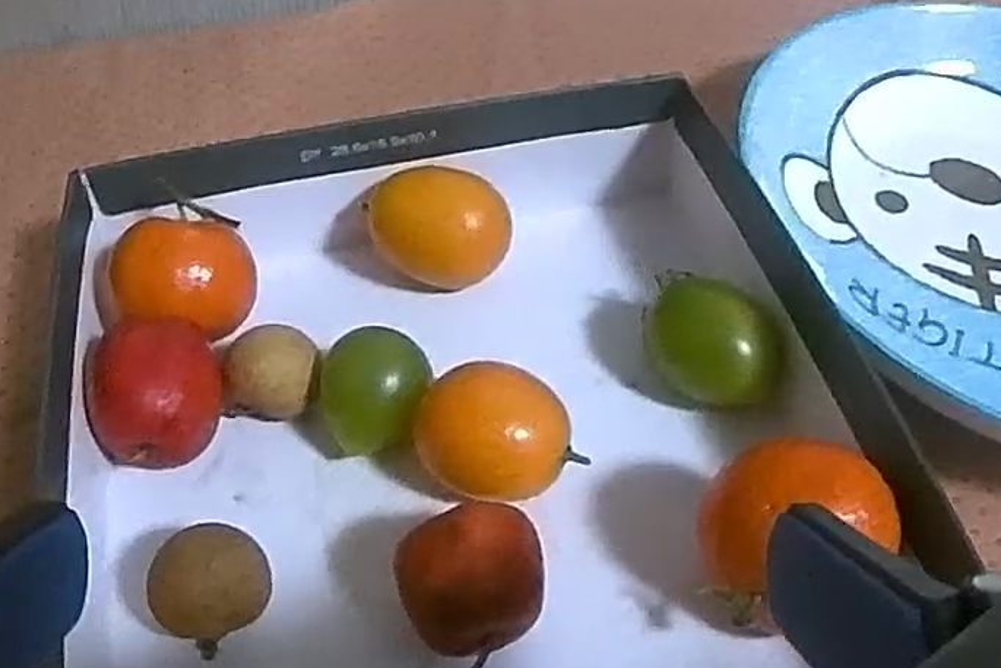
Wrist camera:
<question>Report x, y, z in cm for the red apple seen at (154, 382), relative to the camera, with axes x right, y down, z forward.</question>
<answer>(-6.2, 2.6, 23.7)</answer>
